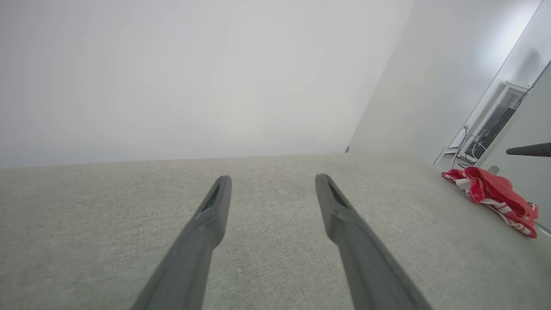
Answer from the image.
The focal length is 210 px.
Query: I need the actual distance from point column 426, row 283 to the plain pale wall at column 172, row 77, not the on-screen one. Measure in cm. Leave out the unit.
Result: 46.1
Query: I need the actual distance from point column 287, row 199 to point column 217, row 79, not the on-screen one. Measure in cm. Leave out the unit.
Result: 29.4
Query: I need the actual distance from point column 477, row 293 to point column 244, row 289, not the on-screen one. Measure in cm. Leave out the unit.
Result: 22.9
Query: I need the actual distance from point column 434, row 270 to point column 465, row 197, not the on-screen one. Measure in cm. Leave out the unit.
Result: 25.0
Query: Estimate how far from the lens the plain pale wall at column 172, row 77 is. Measure in cm. Leave out the unit.
Result: 38.4
Query: In this picture, how far from the camera is point column 244, row 289 in cm? Leave out the unit.
Result: 15.9
Query: Give the depth of point column 477, row 293 relative to the camera. Measure in cm. Leave out the unit.
Result: 19.2
Query: Quick sanity check: point column 434, row 270 more than 50 cm out from the camera? Reply YES or NO.
Result: NO
